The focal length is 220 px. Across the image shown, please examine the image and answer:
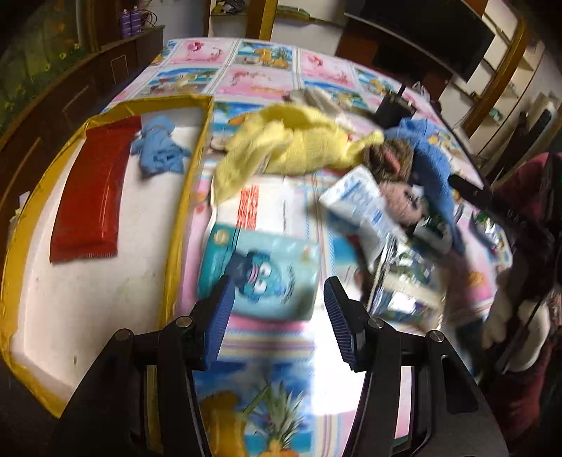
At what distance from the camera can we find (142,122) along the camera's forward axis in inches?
7.48

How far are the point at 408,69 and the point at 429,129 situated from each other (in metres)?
1.625

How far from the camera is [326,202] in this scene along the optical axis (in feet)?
0.559

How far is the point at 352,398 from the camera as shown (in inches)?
4.57

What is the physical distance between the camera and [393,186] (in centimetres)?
19.8

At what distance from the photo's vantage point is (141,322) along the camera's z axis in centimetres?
11.8

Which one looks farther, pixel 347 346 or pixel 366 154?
pixel 366 154

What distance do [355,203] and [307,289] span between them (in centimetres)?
8.6

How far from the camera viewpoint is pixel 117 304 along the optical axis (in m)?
0.119

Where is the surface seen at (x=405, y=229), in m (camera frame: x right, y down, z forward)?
(0.133, -0.001, 0.199)

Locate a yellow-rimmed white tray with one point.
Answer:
(183, 197)

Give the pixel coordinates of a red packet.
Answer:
[88,197]

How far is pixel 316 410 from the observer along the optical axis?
11.0cm

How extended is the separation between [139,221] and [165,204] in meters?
0.028

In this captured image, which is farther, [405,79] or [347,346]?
[405,79]

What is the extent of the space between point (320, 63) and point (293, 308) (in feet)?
1.707

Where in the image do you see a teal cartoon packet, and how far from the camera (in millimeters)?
(260, 271), 130 millimeters

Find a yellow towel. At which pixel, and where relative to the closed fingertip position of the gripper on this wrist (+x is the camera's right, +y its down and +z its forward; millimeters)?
(292, 144), offset (12, -109, 47)

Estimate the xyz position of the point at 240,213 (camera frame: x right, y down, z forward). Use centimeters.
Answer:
(-3.0, -1.3, 16.8)

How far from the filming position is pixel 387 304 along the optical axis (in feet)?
0.490

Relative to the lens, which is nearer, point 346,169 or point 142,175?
point 142,175

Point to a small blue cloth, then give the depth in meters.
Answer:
(158,148), 0.165 meters
